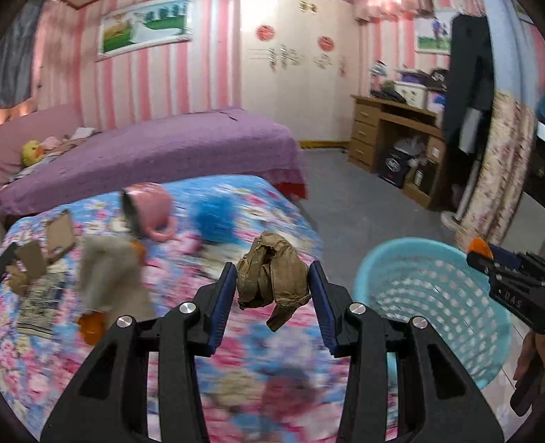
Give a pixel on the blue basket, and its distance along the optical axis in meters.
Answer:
[433,307], 0.286 meters

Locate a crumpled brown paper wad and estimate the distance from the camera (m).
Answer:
(272,272), 0.116 m

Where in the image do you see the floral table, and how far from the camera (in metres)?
[237,360], 0.153 metres

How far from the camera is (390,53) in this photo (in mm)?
1645

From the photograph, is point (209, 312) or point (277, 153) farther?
point (277, 153)

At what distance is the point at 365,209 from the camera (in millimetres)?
1347

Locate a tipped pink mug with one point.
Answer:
[145,209]

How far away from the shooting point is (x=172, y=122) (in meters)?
1.481

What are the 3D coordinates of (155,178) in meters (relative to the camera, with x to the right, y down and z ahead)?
(-0.524, -0.189, 0.860)

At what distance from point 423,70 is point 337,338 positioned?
8.238 feet

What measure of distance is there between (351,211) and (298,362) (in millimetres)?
1275

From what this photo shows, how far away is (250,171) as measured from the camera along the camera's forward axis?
99.6 cm

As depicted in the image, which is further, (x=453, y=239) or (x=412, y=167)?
(x=412, y=167)

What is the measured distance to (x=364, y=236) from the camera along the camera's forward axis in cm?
110.7

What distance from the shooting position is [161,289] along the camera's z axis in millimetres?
212

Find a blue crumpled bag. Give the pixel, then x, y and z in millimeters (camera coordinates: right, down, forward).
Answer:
(216, 219), at (-66, -2, 250)

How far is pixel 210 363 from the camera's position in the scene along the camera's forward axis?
0.485 ft

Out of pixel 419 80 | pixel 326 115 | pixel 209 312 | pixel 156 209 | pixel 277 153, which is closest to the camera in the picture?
pixel 209 312

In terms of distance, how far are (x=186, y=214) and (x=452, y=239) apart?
58.53 inches

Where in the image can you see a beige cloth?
[110,275]

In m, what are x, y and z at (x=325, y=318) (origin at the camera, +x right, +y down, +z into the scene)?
(0.021, 0.039, 0.079)

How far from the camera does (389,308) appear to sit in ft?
1.078

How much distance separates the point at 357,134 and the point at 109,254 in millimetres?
2265
